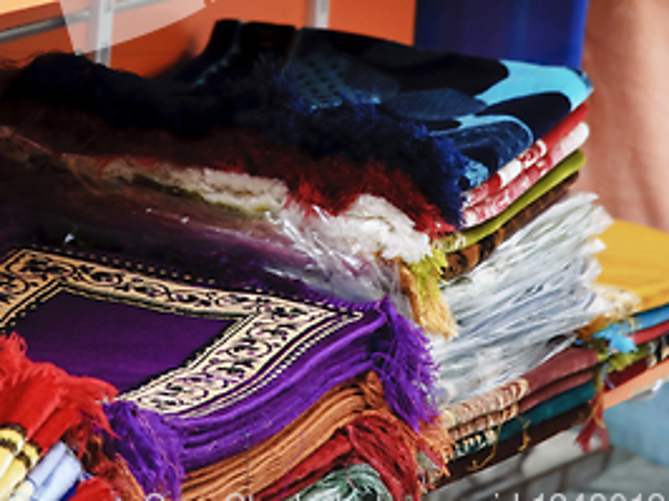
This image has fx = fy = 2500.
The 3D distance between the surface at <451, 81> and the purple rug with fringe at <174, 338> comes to 1 foot.
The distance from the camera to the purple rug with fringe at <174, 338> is 5 feet.
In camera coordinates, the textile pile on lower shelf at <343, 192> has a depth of 5 feet.
